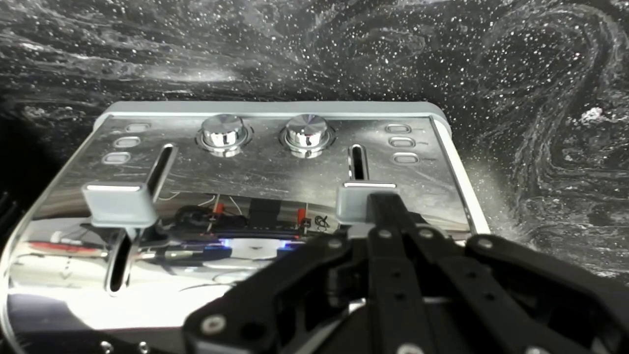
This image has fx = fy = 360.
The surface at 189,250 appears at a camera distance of 7.1 inches.
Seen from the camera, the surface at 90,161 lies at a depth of 8.8 inches.
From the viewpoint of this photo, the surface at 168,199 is 8.0 inches away.
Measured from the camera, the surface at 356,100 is 11.3 inches away.
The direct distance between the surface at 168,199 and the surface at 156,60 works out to 4.9 inches.
